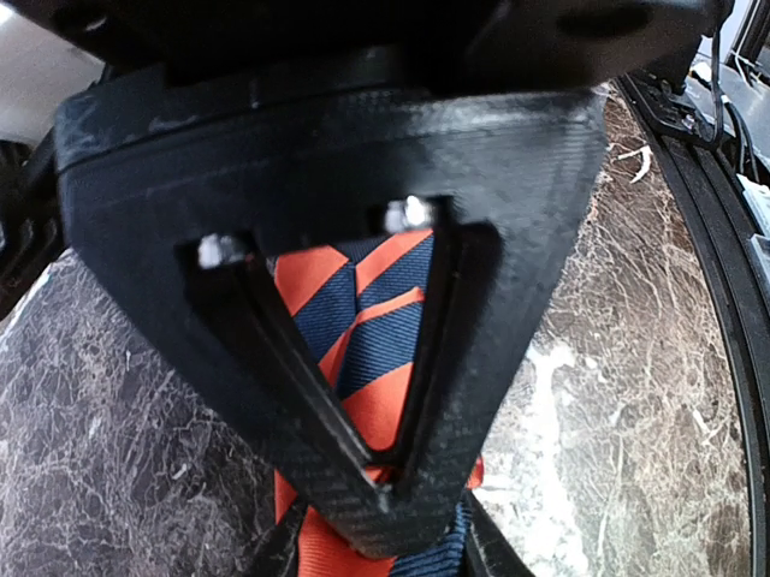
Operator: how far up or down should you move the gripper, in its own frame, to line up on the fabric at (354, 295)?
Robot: It's 0.024 m up in the gripper's frame.
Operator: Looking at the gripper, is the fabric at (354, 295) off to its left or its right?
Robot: Easy: left.
